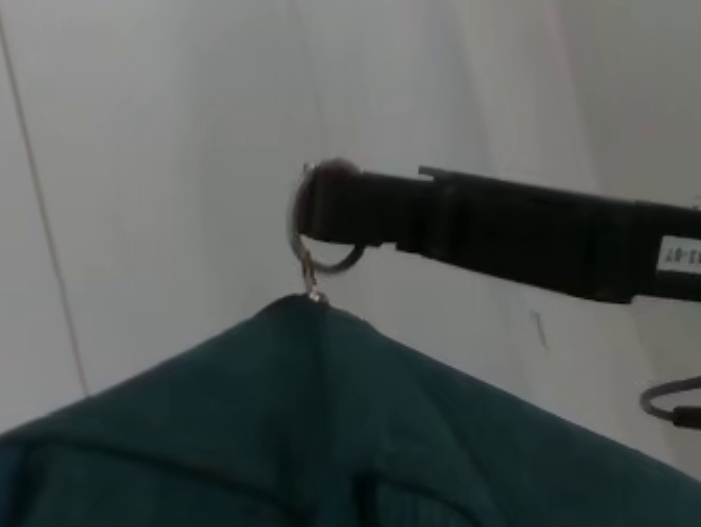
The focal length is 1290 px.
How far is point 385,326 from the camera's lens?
3.331 ft

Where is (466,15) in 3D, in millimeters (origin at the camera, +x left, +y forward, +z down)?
(-115, 1319, -249)

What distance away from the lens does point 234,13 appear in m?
0.910

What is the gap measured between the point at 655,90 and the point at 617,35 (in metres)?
0.081

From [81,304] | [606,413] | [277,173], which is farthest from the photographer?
[606,413]

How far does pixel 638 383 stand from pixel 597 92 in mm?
351

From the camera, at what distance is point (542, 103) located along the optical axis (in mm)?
1477

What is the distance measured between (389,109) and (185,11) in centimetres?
29.2

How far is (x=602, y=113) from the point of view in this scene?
1603 mm

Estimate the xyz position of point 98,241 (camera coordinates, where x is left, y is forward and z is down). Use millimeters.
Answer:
(143, 726, -13)

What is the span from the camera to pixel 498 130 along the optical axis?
4.354ft

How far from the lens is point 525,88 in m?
1.436

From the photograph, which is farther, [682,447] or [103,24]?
[682,447]

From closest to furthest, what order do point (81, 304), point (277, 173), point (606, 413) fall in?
1. point (81, 304)
2. point (277, 173)
3. point (606, 413)

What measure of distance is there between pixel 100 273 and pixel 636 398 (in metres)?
0.946

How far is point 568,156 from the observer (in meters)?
1.515

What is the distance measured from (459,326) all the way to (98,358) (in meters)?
0.490

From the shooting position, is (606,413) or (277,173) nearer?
(277,173)

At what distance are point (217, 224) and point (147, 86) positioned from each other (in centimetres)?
10.1

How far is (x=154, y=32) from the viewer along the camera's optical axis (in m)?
0.817

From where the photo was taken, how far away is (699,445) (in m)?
1.601

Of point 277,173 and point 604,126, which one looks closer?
point 277,173

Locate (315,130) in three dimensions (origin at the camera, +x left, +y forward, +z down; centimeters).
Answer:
(2.6, 98.0, -10.1)
